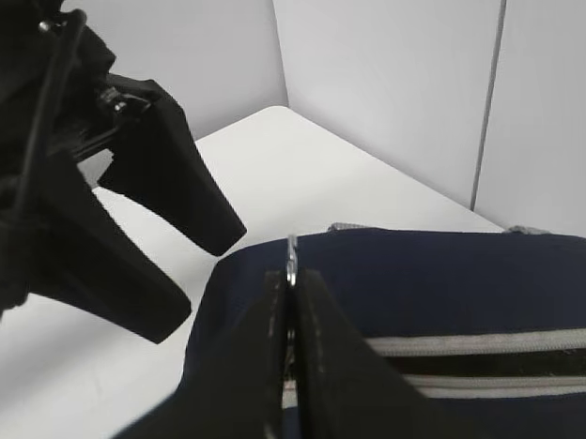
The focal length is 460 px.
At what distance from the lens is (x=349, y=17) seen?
56.3 cm

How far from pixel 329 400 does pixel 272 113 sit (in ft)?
2.473

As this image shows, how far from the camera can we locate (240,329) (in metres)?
0.088

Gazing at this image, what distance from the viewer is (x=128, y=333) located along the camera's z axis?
19.10 inches

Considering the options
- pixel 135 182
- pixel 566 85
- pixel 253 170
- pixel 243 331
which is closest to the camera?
pixel 243 331

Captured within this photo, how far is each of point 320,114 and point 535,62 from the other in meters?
0.386

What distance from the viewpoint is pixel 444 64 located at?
0.469 m

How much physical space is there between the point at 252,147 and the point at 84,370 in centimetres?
39.2

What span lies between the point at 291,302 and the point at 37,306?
53.1cm

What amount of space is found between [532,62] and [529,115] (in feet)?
0.160

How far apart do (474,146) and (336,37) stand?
0.242 meters

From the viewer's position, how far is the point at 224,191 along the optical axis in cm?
64.2

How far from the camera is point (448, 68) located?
46.8 centimetres

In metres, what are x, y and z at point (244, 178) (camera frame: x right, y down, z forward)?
(-0.069, -0.059, 0.659)

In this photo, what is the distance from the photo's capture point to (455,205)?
54.3 centimetres

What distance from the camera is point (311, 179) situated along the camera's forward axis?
63.0 centimetres

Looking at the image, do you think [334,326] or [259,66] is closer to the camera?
[334,326]

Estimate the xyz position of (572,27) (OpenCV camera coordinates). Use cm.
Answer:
(21.3, -14.7, 34.8)

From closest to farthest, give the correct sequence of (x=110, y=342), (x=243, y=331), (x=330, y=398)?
(x=330, y=398) < (x=243, y=331) < (x=110, y=342)

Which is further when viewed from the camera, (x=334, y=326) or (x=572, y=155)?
(x=572, y=155)

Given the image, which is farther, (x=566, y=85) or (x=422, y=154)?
(x=422, y=154)

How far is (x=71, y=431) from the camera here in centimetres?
41.4

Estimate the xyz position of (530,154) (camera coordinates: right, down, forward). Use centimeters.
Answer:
(22.4, -6.2, 43.5)
